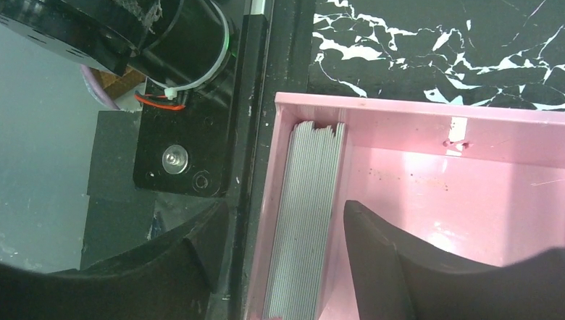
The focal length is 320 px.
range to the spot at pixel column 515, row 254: 15 cm
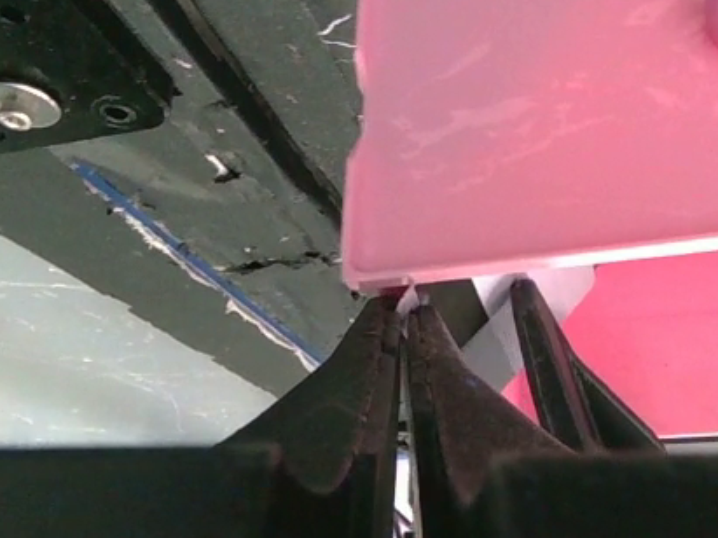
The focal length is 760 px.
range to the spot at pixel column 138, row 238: 29 cm
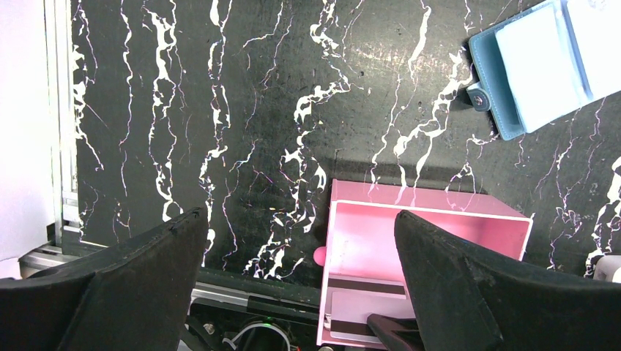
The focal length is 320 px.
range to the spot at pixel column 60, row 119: 36 cm
